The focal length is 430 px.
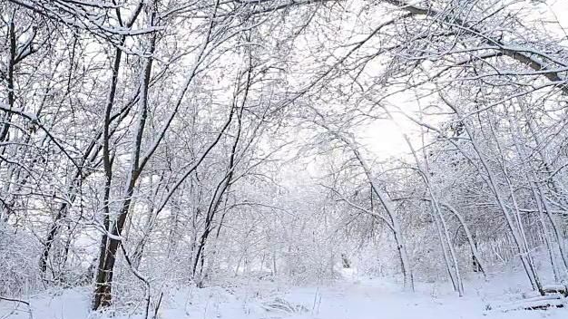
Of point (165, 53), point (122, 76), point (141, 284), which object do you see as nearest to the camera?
point (141, 284)

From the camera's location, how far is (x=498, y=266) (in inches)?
672

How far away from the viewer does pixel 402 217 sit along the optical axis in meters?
15.0

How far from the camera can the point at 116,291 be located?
18.9 ft

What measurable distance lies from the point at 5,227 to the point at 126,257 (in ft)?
8.00

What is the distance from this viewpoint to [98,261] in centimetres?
578

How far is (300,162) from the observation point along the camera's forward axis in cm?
1241

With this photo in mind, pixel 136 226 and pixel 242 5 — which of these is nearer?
pixel 242 5

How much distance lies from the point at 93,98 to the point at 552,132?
7.62m

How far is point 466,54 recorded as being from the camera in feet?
20.2

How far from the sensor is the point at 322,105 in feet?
26.6

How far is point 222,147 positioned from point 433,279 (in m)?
11.1

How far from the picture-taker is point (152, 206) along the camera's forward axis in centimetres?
738

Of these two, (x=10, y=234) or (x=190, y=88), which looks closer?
(x=10, y=234)

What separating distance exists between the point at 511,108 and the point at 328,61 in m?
5.98

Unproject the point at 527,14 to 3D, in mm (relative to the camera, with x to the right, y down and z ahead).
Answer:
(2850, -1704, 5041)

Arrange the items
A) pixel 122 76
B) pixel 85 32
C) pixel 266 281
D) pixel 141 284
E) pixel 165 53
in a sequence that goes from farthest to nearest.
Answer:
1. pixel 266 281
2. pixel 122 76
3. pixel 165 53
4. pixel 141 284
5. pixel 85 32

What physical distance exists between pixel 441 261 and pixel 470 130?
9352 millimetres

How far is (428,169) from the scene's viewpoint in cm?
1192

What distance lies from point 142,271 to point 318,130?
7.67 m

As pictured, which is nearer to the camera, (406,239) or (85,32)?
(85,32)

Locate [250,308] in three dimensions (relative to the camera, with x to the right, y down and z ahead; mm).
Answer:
(-516, 2323, 6707)

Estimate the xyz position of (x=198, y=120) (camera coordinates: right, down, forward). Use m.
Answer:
(-2.18, -0.98, 10.98)
